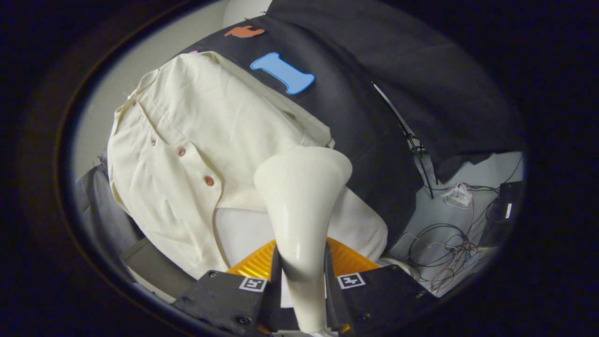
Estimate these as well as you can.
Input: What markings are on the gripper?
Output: black-and-white square markers
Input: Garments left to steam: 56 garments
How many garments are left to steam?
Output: There are 56 garments left to steam.
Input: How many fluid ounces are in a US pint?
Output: 16 US fluid ounces
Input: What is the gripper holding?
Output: a glossy cream, funnel-shaped object
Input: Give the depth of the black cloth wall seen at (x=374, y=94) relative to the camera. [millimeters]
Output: 464 mm.
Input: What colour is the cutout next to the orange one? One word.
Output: Blue
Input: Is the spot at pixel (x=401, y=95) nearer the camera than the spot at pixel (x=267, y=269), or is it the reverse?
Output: The spot at pixel (x=267, y=269).
